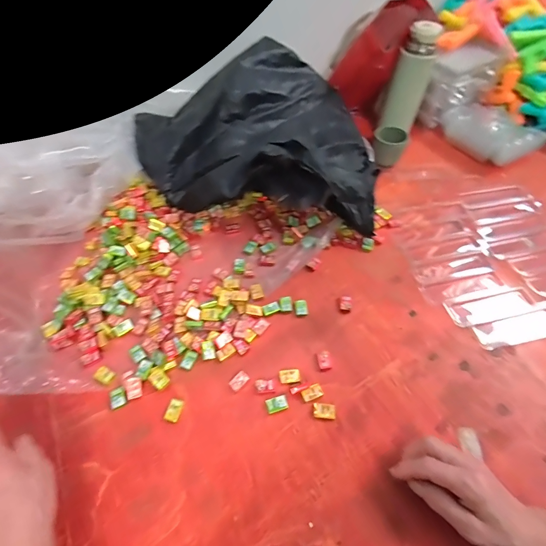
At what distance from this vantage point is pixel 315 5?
1163 millimetres

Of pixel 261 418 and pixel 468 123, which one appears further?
pixel 468 123

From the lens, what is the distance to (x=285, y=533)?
13.12 inches

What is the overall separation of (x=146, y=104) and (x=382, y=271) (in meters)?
0.574

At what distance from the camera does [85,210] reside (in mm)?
551

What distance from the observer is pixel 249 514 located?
0.344 meters

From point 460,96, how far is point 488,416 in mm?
655

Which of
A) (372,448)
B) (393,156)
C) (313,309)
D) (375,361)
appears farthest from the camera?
(393,156)

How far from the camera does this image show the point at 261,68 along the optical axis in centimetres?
59.1

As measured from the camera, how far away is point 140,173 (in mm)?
571

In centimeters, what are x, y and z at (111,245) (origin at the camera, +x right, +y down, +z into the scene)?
(-27.7, -4.7, 53.4)

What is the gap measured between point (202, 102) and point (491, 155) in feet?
1.921

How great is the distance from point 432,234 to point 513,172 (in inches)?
9.75

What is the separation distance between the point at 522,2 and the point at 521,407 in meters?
0.888

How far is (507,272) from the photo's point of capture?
0.502 metres

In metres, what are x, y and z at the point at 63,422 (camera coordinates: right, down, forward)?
(-0.271, 0.194, 0.401)

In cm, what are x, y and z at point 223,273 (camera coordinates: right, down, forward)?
(-8.3, 0.1, 52.1)

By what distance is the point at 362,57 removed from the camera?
58.2cm

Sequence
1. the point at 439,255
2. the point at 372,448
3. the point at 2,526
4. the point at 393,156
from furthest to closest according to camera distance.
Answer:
the point at 393,156
the point at 439,255
the point at 372,448
the point at 2,526

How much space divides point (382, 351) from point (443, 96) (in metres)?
0.594

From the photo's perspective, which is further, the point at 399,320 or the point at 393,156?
the point at 393,156

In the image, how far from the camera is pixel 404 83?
0.638m

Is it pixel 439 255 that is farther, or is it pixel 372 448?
pixel 439 255
